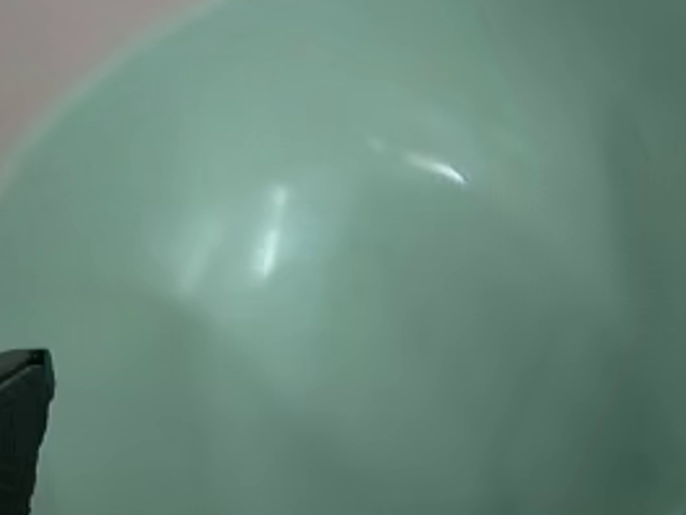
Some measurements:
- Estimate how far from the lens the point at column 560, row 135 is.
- 204 mm
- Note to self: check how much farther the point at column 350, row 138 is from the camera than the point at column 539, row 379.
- 34 mm
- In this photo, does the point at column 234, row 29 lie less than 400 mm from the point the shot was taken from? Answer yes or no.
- Yes
